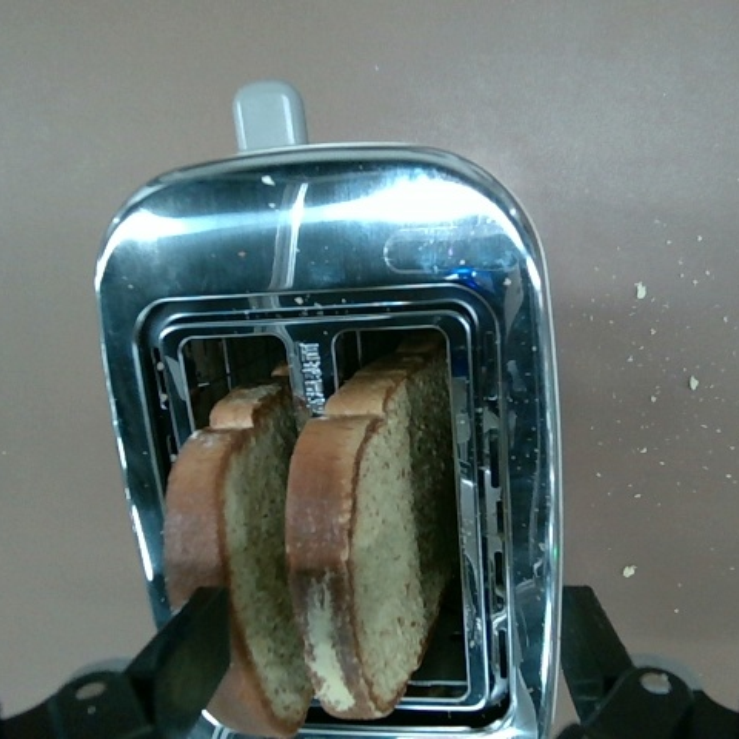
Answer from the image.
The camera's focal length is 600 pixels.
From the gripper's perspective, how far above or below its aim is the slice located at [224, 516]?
In gripper coordinates, the vertical delta from the gripper's pointing axis to the slice located at [224, 516] is 2 centimeters up.
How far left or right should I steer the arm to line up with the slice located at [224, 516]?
The side-to-side move that centers the gripper on the slice located at [224, 516] is 5 centimeters to the left.
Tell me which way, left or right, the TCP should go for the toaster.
The side of the gripper that the toaster is on is the left.
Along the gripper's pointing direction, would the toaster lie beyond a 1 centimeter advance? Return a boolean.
true
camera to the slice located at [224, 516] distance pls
Looking through the camera, the slice located at [224, 516] is about 17 centimeters away.
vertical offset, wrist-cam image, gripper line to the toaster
To bring the jaws onto the toaster vertically in the wrist view, the gripper should travel 10 centimeters up.
